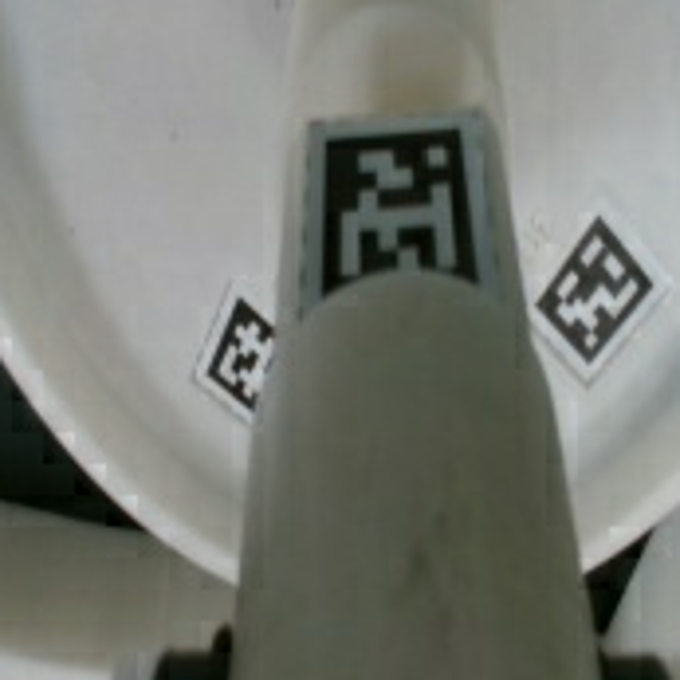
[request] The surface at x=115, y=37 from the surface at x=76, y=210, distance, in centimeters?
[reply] ~3.1 centimeters
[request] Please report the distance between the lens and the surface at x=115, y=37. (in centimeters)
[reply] ~13.6 centimeters
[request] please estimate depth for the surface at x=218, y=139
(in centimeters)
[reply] ~14.4 centimeters
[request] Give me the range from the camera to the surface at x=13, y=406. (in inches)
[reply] ~7.3 inches
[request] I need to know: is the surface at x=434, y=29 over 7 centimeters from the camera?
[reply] yes
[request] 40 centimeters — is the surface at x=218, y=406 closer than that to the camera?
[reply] yes
